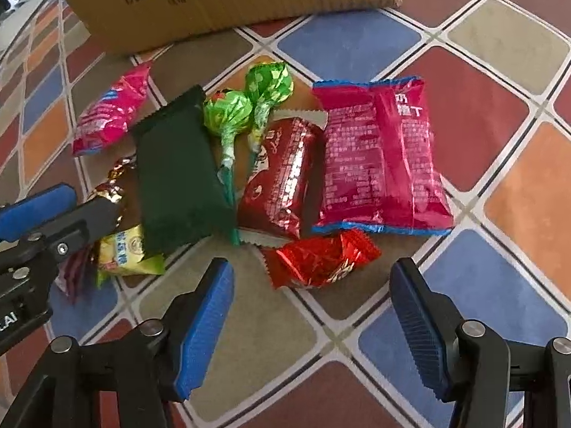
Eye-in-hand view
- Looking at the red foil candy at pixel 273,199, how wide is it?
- 0.9 inches
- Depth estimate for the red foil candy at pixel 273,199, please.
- 5.0 inches
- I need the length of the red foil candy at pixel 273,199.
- 1.9 inches
